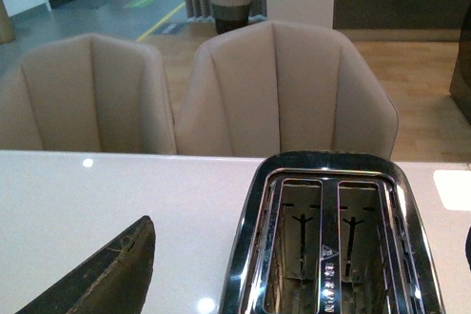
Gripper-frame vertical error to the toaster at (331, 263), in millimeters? Down: 150 millimetres
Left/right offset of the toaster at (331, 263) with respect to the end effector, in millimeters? Right: 32 millimetres
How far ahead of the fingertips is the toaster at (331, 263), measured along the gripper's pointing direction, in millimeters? 128 millimetres
